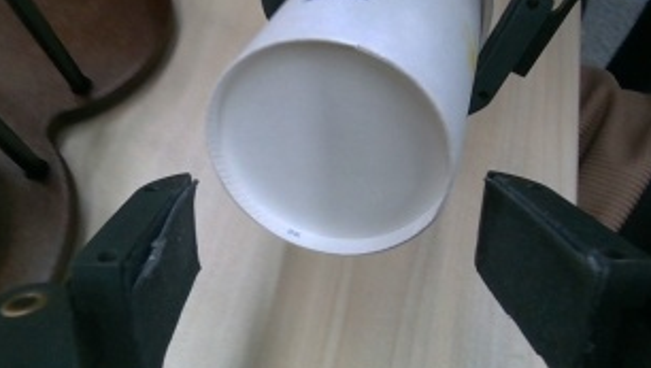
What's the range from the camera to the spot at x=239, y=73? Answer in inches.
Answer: Approx. 3.6 inches
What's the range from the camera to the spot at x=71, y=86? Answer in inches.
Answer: Approx. 6.6 inches
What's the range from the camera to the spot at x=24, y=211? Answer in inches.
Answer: Approx. 6.0 inches
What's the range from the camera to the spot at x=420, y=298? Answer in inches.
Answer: Approx. 6.7 inches
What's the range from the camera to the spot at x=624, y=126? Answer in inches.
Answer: Approx. 11.1 inches
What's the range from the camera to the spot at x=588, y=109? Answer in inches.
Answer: Approx. 11.0 inches
